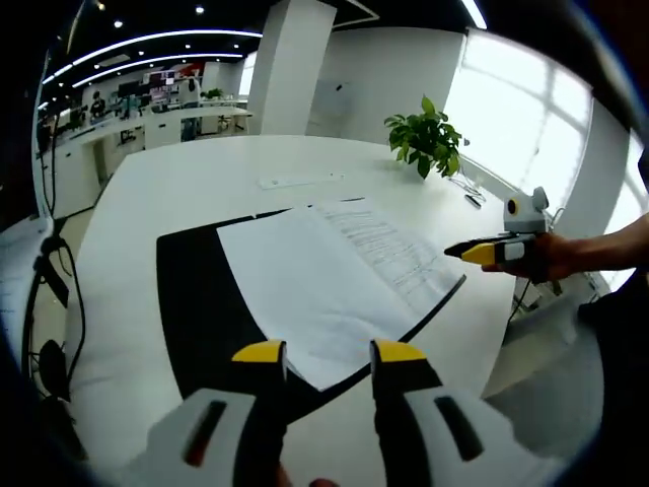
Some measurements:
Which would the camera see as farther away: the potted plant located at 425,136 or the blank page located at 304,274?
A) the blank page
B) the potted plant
B)
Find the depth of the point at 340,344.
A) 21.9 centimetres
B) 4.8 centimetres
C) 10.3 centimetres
A)
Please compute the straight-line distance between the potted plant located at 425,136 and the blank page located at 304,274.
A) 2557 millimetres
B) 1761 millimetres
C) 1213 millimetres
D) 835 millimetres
D)
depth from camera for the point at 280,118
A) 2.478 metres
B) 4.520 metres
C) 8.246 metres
A)
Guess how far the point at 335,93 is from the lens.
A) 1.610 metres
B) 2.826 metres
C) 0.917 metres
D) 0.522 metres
B)
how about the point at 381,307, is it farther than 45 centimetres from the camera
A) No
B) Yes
A)
